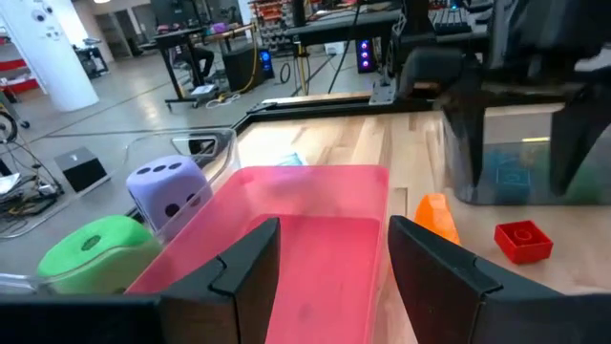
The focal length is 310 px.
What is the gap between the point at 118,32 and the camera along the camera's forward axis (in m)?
5.584

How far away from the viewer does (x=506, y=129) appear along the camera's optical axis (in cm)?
42.4

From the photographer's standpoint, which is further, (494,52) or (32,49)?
(32,49)

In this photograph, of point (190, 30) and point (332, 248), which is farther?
point (190, 30)

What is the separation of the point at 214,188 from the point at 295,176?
0.328ft

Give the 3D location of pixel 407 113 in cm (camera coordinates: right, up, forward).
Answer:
(20.0, 12.5, 62.3)

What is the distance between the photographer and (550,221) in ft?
1.014

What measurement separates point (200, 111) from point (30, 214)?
210.0cm

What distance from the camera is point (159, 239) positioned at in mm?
283

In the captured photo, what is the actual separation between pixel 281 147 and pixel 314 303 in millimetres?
358

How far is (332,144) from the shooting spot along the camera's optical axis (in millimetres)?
561

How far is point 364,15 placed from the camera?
1.068 meters

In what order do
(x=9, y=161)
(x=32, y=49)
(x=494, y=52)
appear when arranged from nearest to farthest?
(x=494, y=52) → (x=9, y=161) → (x=32, y=49)

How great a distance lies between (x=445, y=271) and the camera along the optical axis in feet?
0.229

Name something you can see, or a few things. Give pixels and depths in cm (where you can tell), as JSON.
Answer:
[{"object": "green die", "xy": [95, 248]}, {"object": "purple die", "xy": [170, 188], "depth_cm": 36.5}]

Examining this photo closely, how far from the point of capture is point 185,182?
37.5 centimetres

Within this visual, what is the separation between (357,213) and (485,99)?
186 millimetres

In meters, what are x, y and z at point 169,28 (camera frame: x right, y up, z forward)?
(-1.831, 1.935, 4.043)
